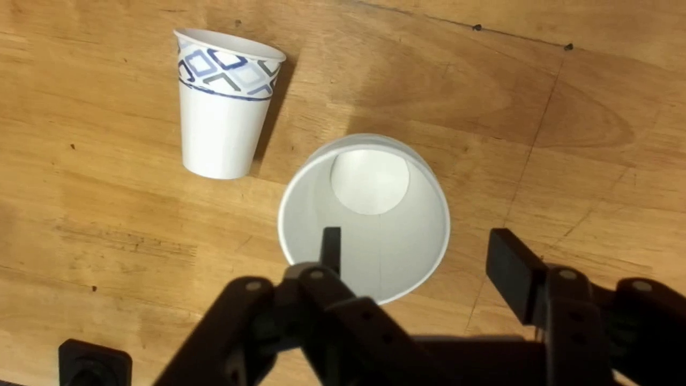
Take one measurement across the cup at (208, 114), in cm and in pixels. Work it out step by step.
Actual size ~ 10.8 cm
Opposite edges: (192, 171), (232, 36)
Size in the image = sqrt((232 - 192)**2 + (171 - 36)**2) = 141 px
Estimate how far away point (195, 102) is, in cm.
26.5
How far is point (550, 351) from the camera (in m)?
0.082
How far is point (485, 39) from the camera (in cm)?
29.6
